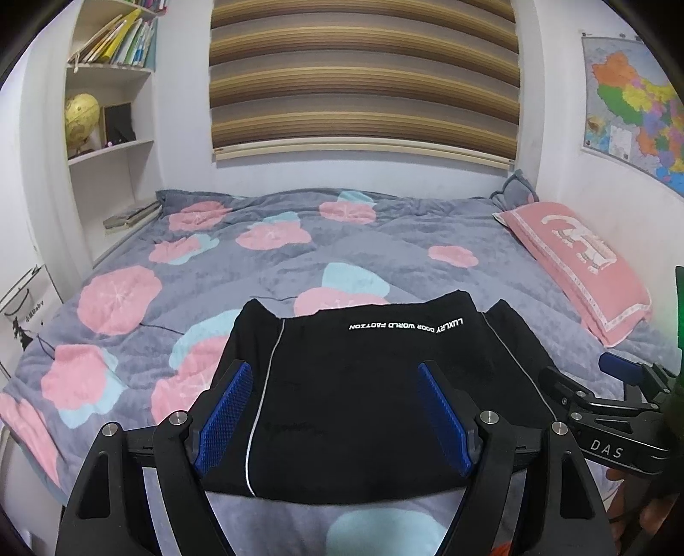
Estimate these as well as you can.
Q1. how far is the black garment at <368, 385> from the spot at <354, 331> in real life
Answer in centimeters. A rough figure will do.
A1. 9 cm

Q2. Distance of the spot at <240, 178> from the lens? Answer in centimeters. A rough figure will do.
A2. 101 cm

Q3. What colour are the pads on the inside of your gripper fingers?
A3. The pads on your gripper fingers are blue.

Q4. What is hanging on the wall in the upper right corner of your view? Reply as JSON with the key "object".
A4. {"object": "map"}

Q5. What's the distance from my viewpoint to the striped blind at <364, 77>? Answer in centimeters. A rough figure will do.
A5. 75 cm

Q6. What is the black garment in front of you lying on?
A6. The black garment is lying on the bed.

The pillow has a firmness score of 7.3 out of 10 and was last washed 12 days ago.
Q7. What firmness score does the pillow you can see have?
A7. The pillow has a firmness score of 7.3 out of 10.

